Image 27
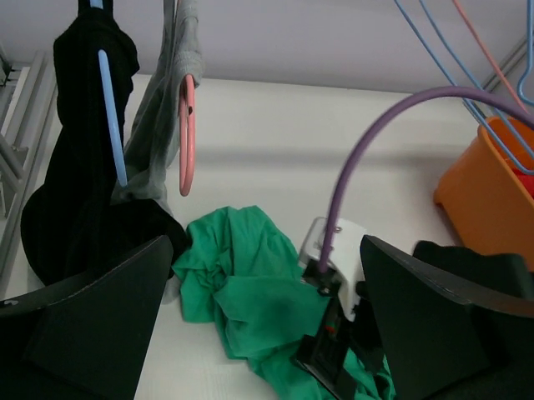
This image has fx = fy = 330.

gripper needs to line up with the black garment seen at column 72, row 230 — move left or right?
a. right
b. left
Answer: b.
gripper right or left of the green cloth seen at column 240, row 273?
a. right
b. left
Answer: a.
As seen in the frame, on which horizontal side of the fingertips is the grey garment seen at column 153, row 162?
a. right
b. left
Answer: b.
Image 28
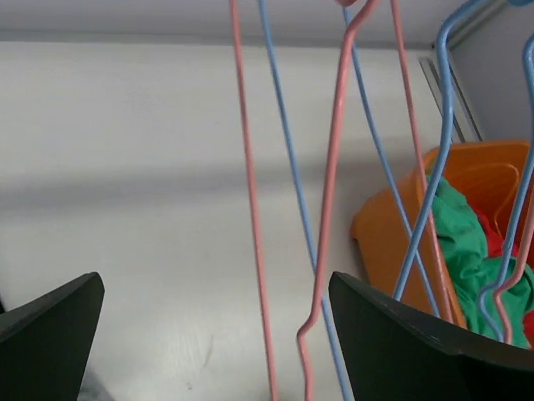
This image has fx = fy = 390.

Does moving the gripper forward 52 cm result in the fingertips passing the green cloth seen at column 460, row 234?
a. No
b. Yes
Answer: b.
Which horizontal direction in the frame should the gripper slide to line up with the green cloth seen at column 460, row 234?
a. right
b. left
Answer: a.
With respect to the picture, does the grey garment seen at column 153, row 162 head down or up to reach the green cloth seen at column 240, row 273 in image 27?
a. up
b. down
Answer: b.
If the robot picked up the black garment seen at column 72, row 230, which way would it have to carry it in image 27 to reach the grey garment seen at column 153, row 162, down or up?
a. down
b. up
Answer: b.
